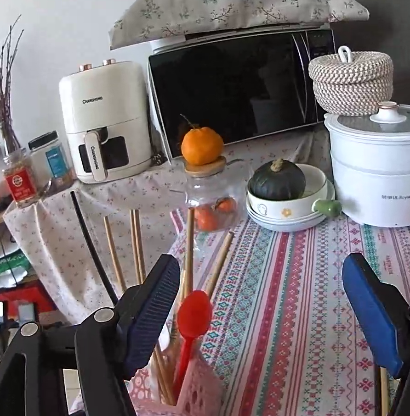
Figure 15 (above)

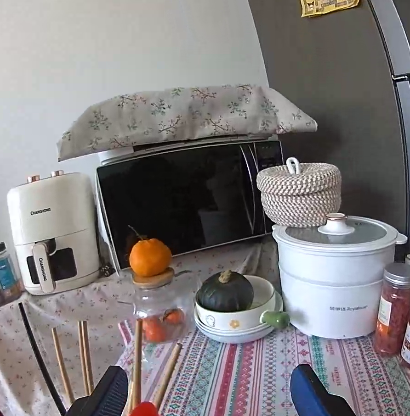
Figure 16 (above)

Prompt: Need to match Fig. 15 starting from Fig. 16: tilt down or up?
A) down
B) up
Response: A)

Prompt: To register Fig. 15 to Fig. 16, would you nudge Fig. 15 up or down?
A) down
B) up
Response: A)

